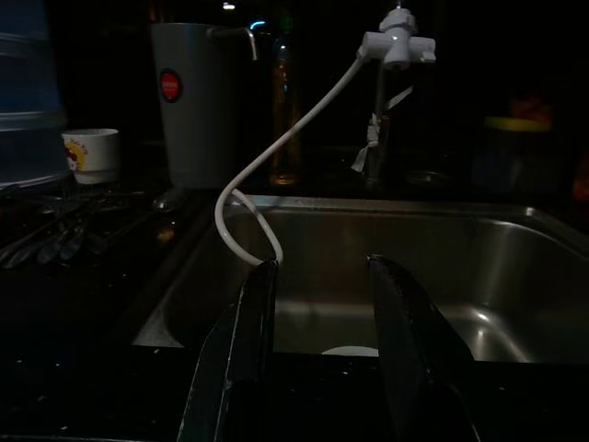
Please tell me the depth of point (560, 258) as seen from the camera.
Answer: ~50.6 cm.
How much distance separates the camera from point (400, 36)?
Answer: ~41.0 cm.
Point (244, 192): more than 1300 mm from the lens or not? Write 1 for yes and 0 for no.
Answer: 0
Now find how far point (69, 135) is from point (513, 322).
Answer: ~73.6 cm.
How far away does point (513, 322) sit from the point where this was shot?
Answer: ~56.2 cm.
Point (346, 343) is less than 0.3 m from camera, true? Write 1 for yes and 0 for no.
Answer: 0
